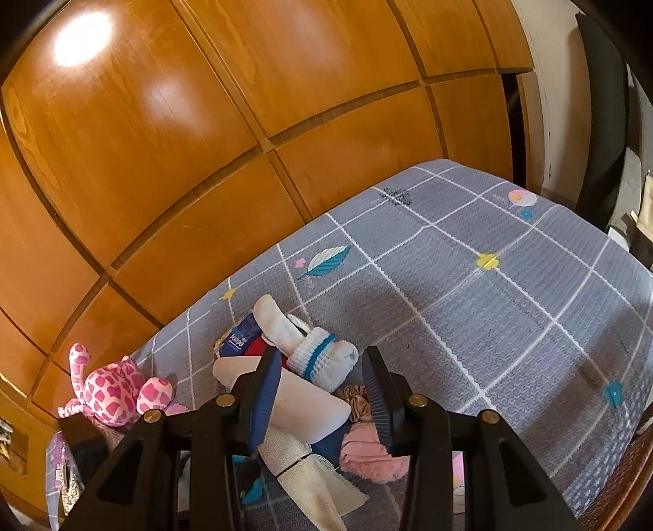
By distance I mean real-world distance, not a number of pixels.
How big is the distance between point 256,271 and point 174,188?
8.09 inches

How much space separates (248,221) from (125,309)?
324 mm

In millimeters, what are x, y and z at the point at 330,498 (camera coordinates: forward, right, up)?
(121, 6, -140)

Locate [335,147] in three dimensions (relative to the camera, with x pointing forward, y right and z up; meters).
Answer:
(0.413, 0.026, 0.254)

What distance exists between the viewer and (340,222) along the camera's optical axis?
407 millimetres

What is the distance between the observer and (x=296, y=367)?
0.218m

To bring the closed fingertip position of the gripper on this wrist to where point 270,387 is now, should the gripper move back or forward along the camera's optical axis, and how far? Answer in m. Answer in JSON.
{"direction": "back", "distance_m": 0.036}

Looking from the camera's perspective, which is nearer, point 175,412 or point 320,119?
point 175,412

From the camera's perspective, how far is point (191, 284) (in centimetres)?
44.7

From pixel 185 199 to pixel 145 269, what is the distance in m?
0.157

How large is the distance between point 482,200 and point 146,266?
0.584 meters

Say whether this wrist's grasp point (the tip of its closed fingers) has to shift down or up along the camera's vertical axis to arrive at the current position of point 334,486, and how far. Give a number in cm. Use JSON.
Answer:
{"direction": "down", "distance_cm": 9.7}

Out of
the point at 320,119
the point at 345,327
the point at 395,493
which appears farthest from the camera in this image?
the point at 320,119

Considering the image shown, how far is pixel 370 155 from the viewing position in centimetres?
44.6

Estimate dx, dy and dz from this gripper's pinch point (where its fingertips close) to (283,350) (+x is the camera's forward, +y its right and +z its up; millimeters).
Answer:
(104, -37, -26)

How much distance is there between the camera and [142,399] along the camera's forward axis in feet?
0.870

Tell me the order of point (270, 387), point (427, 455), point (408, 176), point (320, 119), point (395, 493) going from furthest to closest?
point (408, 176) > point (320, 119) > point (395, 493) > point (270, 387) > point (427, 455)

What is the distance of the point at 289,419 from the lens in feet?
0.481

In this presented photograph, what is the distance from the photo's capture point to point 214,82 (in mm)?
271

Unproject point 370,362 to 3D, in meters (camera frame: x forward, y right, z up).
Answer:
(0.098, 0.020, -0.031)

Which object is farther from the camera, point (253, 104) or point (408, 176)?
point (408, 176)

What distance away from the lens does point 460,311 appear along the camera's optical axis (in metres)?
0.221

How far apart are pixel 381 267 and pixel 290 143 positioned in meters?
0.267

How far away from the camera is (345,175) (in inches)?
17.78

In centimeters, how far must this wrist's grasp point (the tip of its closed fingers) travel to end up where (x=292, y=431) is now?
6.6

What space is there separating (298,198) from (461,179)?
30.2 centimetres
